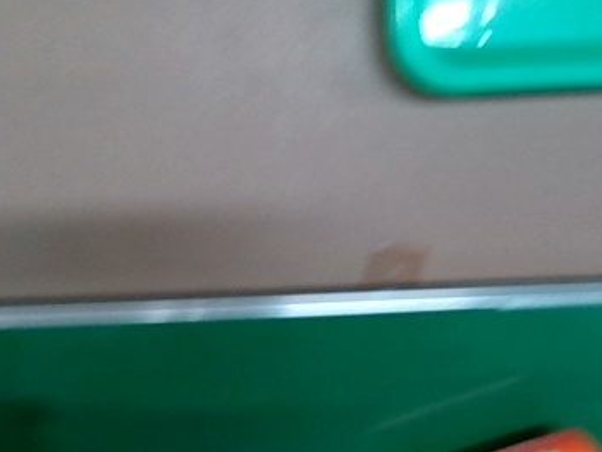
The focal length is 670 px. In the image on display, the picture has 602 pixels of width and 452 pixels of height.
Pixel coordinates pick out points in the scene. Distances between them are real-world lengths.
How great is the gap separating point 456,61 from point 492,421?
0.158 metres

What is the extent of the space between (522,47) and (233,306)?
0.596 feet

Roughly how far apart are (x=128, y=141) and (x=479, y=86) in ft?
0.520

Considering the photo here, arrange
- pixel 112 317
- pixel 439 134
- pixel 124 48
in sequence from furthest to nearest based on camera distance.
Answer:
pixel 439 134 > pixel 124 48 > pixel 112 317

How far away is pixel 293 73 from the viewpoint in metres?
0.313

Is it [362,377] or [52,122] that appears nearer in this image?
[362,377]

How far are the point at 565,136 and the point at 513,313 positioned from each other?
0.109m

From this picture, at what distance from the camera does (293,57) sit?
312mm

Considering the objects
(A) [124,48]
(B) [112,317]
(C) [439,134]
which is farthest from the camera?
(C) [439,134]

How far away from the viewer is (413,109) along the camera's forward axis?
0.322 metres

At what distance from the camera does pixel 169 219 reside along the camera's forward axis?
31.7 cm

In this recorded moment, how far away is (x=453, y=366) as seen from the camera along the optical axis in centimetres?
27.2

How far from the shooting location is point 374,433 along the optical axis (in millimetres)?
272

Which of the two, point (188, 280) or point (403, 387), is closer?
point (403, 387)

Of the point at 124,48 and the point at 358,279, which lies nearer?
the point at 124,48

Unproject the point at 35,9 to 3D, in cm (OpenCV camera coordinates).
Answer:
(-11.6, -9.4, 29.7)

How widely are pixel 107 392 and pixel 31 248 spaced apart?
0.093 meters

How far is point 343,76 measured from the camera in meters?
0.316

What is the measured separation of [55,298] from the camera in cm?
31.5

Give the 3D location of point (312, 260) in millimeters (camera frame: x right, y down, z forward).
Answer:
(5, 17, 327)

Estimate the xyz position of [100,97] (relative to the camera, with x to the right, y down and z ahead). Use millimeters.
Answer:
(-90, -57, 305)

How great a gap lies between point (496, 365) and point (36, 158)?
8.76 inches

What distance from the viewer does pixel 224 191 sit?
31.8 centimetres
